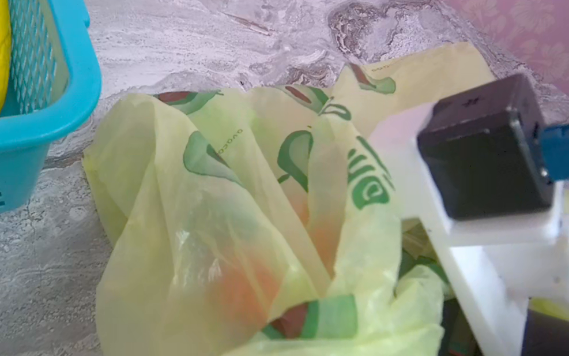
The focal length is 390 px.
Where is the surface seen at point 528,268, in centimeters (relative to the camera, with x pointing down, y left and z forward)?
(2.8, -7.7, 14.9)

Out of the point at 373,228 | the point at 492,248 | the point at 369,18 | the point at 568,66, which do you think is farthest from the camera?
the point at 568,66

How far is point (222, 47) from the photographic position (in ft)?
1.204

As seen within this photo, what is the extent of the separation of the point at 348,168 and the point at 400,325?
45 millimetres

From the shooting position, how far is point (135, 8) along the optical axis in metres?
0.349

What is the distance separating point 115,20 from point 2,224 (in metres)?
0.206

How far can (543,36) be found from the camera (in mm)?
616

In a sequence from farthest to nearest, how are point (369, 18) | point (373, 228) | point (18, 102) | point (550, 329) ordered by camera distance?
point (369, 18) → point (18, 102) → point (550, 329) → point (373, 228)

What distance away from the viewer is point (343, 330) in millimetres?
100

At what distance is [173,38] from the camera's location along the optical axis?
13.65 inches

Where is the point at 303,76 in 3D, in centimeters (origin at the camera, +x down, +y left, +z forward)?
(-9.2, -1.3, 39.1)

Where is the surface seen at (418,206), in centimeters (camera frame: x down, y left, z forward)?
(0.8, -4.0, 13.5)

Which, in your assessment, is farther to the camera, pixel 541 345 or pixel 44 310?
pixel 44 310

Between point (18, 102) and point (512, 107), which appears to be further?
point (18, 102)

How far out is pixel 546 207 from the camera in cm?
13.0

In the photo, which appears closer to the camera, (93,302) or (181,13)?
(93,302)

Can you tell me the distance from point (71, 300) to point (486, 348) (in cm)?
19.1

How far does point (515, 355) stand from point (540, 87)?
1.613ft

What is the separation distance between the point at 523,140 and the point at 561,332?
0.087m

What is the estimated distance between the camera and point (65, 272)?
20.3 cm

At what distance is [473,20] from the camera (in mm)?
652

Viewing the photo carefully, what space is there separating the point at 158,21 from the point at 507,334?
336mm

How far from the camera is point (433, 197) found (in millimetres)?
132
